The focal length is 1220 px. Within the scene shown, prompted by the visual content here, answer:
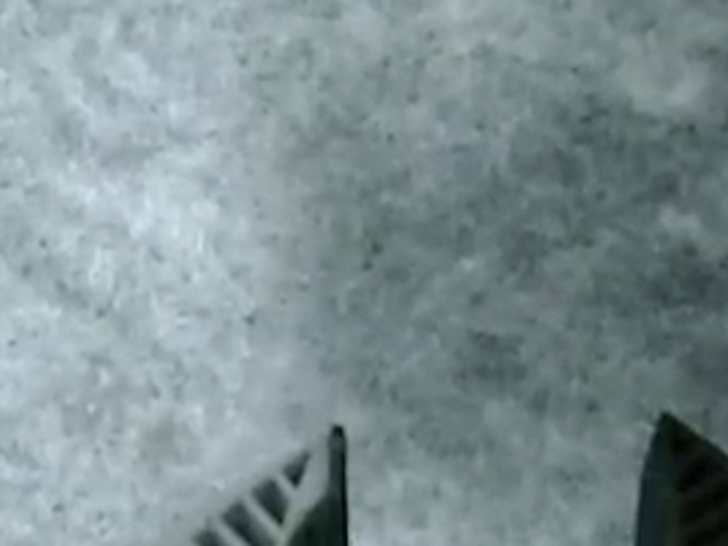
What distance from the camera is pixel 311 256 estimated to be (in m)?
0.14

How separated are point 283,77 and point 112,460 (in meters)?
0.05

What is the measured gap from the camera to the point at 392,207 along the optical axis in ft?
0.45

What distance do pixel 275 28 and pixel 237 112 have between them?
0.40 inches

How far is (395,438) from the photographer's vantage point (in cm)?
13.8

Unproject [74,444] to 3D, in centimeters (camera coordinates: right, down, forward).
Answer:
(-3.3, 2.0, 14.4)

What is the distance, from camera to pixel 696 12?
128 millimetres

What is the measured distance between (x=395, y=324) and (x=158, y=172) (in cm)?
3.1

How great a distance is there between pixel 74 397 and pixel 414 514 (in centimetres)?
4.1

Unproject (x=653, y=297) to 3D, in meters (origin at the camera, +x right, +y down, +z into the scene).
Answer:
(0.032, 0.003, 0.132)

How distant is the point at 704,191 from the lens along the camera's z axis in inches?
5.11

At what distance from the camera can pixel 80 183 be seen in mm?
141

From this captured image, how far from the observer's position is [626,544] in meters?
0.14

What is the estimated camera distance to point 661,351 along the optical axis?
13.2 centimetres

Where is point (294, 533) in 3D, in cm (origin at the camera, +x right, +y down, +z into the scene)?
(-0.6, 2.3, 10.9)

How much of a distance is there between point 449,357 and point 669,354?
24mm

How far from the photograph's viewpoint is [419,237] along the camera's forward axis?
5.33 inches

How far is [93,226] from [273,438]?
0.03 m
